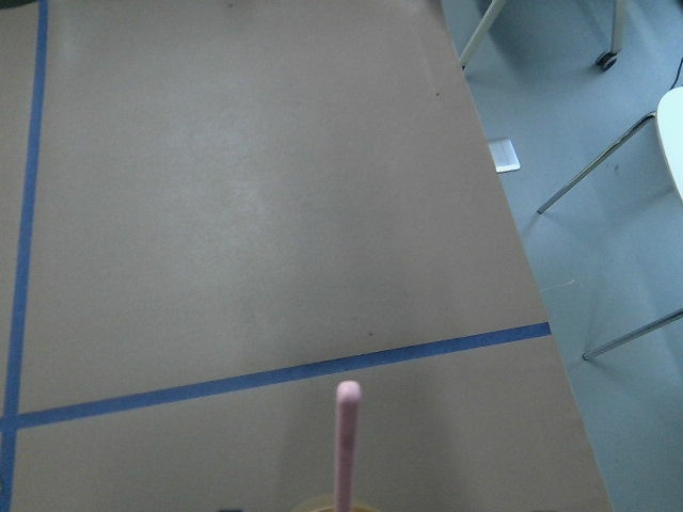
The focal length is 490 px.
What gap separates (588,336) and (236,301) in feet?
3.838

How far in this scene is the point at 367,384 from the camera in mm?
361

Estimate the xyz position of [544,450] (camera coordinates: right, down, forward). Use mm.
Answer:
(143, 139, 349)

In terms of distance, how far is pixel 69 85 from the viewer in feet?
1.488

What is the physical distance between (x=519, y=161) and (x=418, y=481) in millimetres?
1315

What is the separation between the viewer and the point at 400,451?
344mm

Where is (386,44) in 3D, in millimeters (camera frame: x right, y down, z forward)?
(44, -209, 491)

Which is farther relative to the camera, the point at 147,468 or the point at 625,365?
the point at 625,365

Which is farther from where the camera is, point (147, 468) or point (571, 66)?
point (571, 66)

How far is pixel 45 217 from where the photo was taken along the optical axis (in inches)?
15.81

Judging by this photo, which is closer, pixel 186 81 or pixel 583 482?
pixel 583 482

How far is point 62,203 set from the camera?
1.336 ft

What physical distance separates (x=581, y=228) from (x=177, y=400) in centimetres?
133.4

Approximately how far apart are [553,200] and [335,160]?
111.7 centimetres

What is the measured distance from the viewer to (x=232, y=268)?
0.392m

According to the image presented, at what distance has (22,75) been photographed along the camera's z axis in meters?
0.456

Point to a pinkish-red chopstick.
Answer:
(345, 437)

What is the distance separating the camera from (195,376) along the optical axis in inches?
14.10
